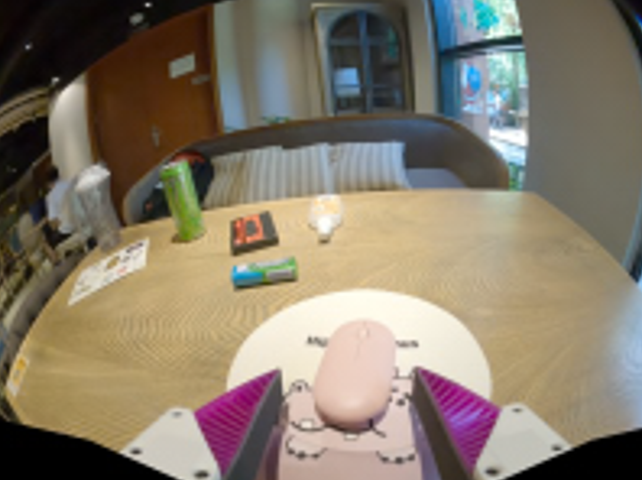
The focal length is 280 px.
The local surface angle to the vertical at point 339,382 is 83°.
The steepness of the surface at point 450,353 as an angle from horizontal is 0°.
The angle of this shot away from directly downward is 62°.
